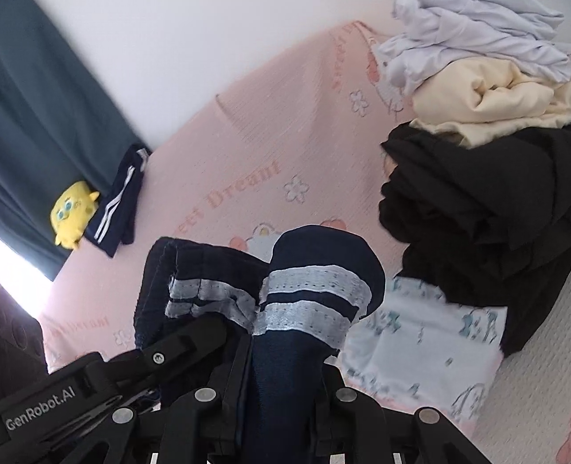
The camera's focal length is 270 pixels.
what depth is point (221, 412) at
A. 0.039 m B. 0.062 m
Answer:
B
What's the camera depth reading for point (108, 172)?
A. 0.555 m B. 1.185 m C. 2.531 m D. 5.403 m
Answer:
A
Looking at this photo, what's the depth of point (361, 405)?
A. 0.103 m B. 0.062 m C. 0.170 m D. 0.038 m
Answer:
B
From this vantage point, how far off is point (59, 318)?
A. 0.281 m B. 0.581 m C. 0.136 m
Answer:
B
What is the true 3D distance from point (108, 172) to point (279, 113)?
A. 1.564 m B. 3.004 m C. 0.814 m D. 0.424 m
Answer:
D
